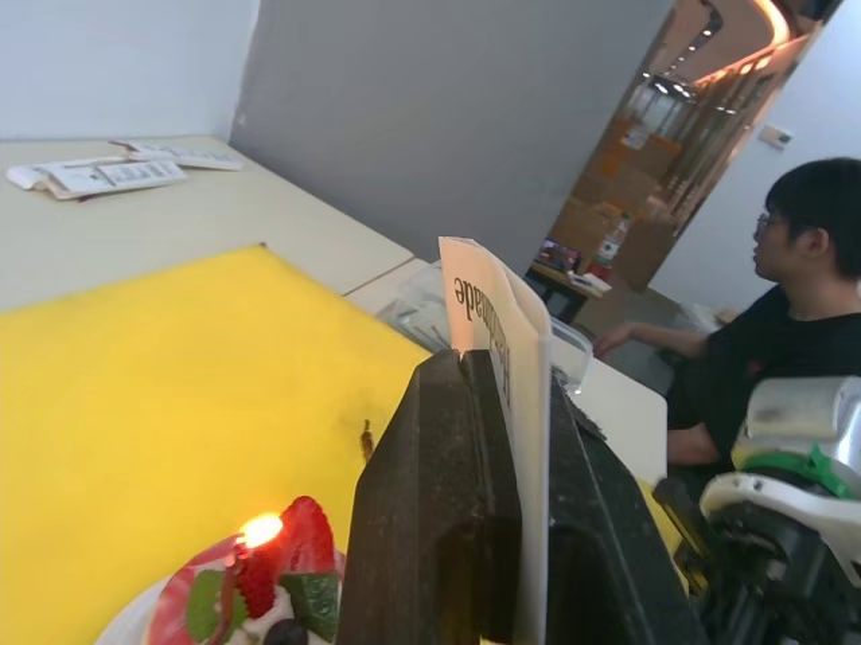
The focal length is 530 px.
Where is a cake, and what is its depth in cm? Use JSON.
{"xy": [264, 587], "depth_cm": 18.5}
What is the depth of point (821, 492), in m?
0.234
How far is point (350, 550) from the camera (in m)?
0.061
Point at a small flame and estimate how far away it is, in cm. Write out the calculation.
Position in the image: (264, 527)
Edge pixels: (244, 538), (280, 520)
Span in pixels = sqrt((280 - 244)^2 + (538 - 520)^2) = 40 px
True span ≈ 1.5 cm
Depth = focal length * true span / span in pixels = 530 * 1.5 / 40 = 19.9 cm
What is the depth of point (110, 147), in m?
0.628
